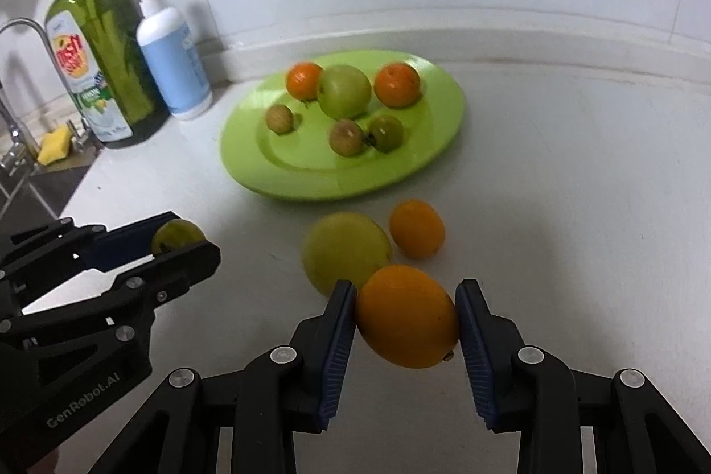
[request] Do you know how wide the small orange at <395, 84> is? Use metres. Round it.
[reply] About 0.04 metres across.
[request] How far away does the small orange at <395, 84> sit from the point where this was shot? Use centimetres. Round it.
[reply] Depth: 30 centimetres.
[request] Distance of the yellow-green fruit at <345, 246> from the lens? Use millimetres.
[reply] Roughly 175 millimetres from the viewpoint.
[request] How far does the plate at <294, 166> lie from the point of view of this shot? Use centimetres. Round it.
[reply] Around 28 centimetres.
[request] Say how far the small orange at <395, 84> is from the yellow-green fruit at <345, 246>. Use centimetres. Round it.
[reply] The distance is about 17 centimetres.
